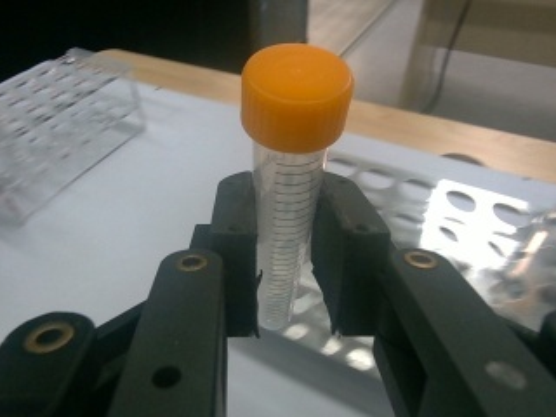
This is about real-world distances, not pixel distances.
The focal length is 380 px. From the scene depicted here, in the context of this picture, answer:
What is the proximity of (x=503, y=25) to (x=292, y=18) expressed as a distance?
0.89 metres

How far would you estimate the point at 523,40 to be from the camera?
3.997ft

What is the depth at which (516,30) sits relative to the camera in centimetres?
120.7

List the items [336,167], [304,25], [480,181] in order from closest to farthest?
1. [336,167]
2. [480,181]
3. [304,25]

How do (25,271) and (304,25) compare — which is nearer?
(25,271)

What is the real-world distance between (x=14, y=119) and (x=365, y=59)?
2030mm

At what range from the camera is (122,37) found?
133.3 cm

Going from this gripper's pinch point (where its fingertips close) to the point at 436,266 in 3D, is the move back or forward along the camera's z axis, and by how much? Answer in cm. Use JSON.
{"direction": "back", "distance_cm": 3.9}

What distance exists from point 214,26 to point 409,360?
5.004 feet

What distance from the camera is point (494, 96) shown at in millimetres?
1776

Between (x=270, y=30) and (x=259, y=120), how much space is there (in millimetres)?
1687

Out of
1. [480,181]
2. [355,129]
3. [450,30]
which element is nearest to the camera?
[480,181]

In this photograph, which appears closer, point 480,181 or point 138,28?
point 480,181

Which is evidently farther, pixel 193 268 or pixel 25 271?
pixel 25 271

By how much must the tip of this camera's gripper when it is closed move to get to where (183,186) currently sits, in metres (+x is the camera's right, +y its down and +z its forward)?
(-0.086, -0.026, 0.217)

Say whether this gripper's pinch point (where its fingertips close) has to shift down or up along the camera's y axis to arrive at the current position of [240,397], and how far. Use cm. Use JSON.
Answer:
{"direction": "down", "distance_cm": 9.8}

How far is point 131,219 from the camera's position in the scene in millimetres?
301

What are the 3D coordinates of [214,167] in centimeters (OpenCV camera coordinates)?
(-5.9, -3.8, 34.7)

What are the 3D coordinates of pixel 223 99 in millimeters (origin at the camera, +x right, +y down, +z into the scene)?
(-69, -137, 472)

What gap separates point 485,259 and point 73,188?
12.49 inches

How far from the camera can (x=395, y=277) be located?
2.82 inches

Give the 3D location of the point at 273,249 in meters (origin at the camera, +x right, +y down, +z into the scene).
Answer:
(-0.001, 0.010, 0.095)

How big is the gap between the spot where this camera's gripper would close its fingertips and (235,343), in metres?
0.14

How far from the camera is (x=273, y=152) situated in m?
0.07

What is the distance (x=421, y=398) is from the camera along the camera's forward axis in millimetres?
69

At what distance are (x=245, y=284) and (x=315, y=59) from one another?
0.146ft

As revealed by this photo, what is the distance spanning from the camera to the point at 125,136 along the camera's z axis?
1.239 feet
